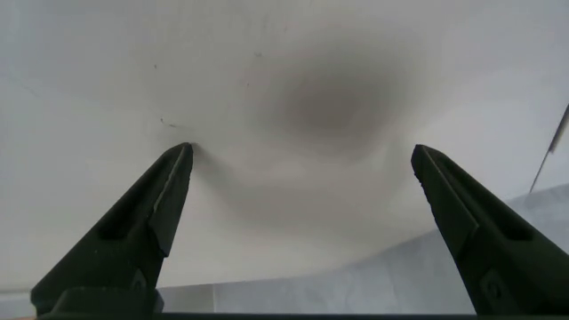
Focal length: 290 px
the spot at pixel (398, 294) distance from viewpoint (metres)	0.618
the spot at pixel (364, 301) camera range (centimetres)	65.7
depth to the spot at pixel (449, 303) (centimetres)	56.1
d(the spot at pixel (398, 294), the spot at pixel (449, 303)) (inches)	3.8
